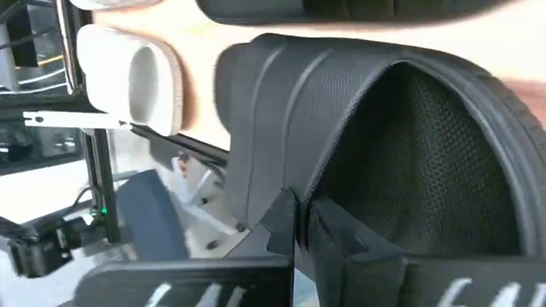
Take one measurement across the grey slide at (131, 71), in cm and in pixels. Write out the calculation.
Actual size: about 9.7 cm
Edges: (118, 117), (141, 36)
Size in pixels = sqrt((141 - 118)^2 + (117 - 36)^2) = 84 px
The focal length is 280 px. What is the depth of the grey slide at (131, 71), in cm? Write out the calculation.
Distance = focal length * actual size / size in pixels = 280 * 9.7 / 84 = 32.3 cm
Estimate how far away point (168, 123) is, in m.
0.313
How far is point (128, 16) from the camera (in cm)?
37.0
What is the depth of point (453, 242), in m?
0.104
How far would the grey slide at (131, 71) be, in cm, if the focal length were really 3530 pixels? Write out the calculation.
Distance = focal length * actual size / size in pixels = 3530 * 9.7 / 84 = 407.6 cm
